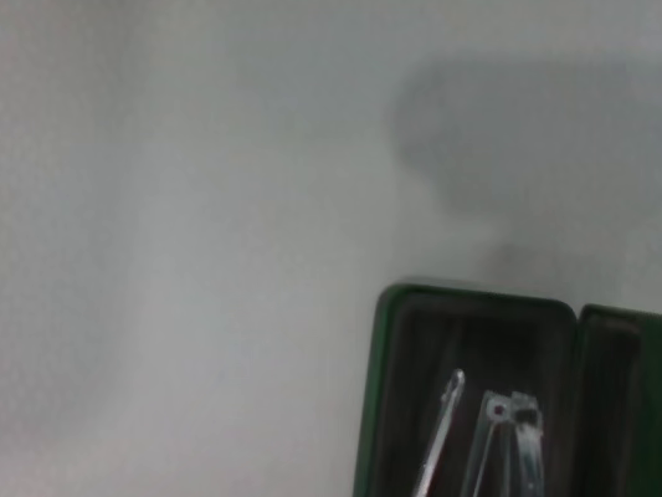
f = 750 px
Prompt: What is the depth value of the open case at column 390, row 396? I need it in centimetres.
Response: 24.7 cm

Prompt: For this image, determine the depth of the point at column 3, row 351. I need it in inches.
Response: 9.3 in

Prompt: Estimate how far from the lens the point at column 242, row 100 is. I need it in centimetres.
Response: 24.7 cm

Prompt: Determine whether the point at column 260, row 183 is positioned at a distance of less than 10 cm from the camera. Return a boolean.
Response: False

